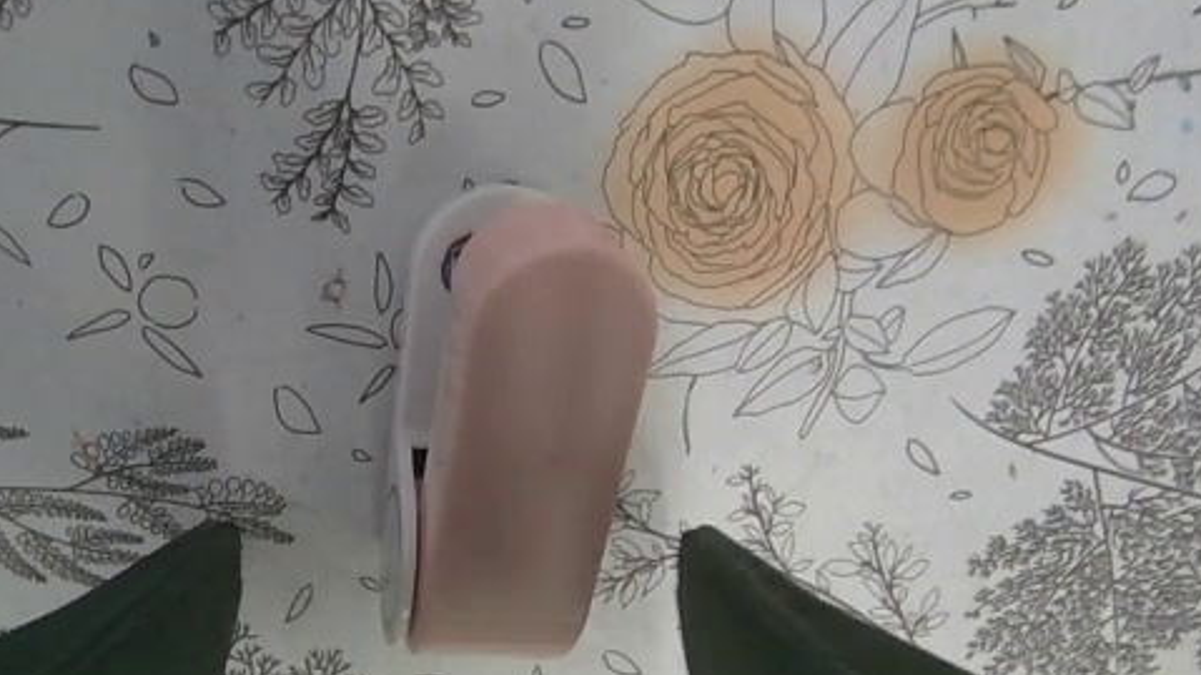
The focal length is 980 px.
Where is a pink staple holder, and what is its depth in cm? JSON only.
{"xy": [530, 309], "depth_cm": 10.6}
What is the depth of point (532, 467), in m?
0.116
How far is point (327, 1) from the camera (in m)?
0.132
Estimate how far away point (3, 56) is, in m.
0.128
